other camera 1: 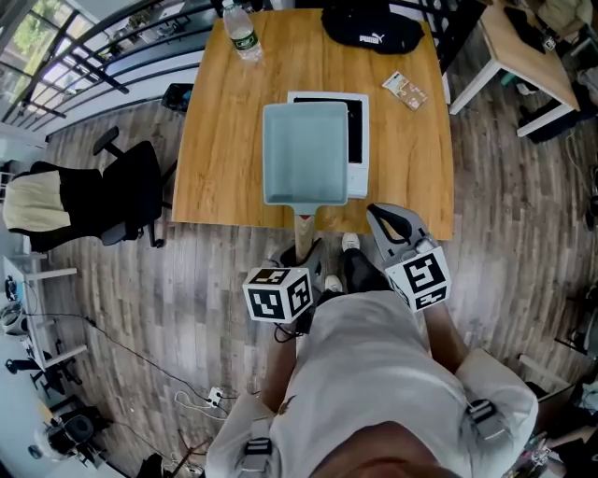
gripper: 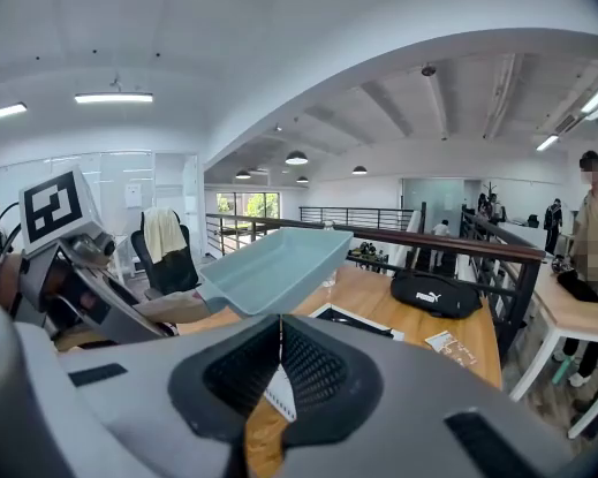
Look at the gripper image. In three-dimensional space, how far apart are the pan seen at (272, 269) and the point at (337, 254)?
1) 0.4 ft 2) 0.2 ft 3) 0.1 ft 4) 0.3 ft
1
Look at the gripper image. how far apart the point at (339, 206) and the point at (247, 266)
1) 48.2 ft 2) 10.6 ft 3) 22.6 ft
3
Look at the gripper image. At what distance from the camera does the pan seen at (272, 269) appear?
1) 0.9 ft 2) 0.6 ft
1
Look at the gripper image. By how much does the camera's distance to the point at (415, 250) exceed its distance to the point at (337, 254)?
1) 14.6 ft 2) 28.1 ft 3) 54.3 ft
1
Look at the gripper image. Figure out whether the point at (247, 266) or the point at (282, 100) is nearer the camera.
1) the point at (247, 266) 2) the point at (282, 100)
1
